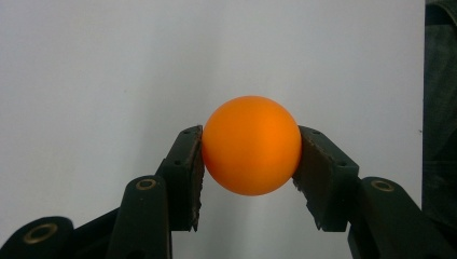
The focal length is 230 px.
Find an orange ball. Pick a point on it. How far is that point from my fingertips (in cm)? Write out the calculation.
Where the fingertips would meet: at (248, 145), depth ≈ 11.4 cm
Orange ball: at (251, 137), depth ≈ 7.4 cm
Ahead = object depth - fingertip depth = 7.4 - 11.4 = -4.0 cm
Right of the fingertips ≈ -0.2 cm
Down from the fingertips ≈ -0.5 cm
Straight-line distance = √(ahead² + right² + down²) = √((-4.0)² + (-0.2)² + (-0.5)²) = 4.0 cm
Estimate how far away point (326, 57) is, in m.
0.21
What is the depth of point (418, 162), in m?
0.18
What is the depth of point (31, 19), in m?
0.26
